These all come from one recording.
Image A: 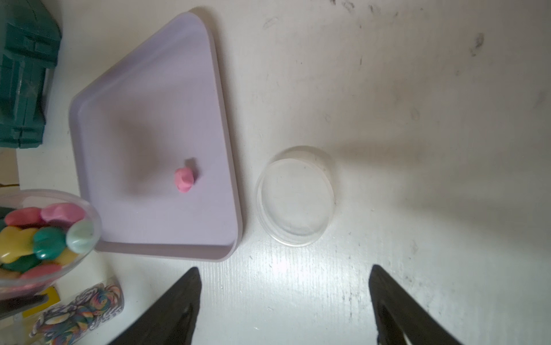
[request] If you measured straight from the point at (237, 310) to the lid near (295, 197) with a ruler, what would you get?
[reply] 13.1cm
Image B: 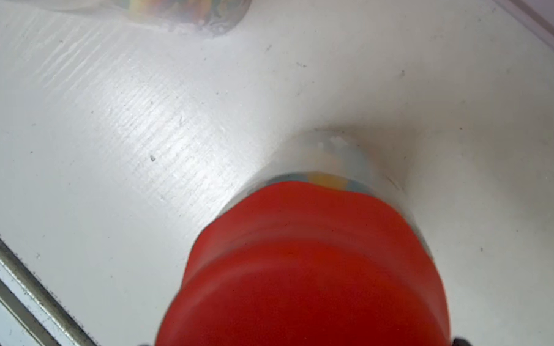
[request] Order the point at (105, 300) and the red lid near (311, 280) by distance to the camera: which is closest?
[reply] The red lid near (311, 280)
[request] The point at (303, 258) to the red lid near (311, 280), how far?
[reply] 0.4cm
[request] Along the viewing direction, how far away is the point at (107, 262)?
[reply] 23.7cm
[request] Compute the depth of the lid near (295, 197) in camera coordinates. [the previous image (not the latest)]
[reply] 16.0cm
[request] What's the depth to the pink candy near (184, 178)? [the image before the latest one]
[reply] 19.4cm
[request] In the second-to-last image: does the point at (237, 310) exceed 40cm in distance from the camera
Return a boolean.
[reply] False
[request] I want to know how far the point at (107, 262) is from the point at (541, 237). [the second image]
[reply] 22.6cm
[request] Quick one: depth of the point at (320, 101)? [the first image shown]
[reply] 14.6cm
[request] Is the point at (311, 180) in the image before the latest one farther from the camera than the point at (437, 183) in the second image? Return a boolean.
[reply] False
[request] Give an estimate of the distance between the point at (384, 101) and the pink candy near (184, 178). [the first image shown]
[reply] 18.5cm
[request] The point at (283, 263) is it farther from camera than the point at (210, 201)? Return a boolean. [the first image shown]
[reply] False
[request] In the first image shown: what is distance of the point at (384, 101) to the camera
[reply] 12.8cm
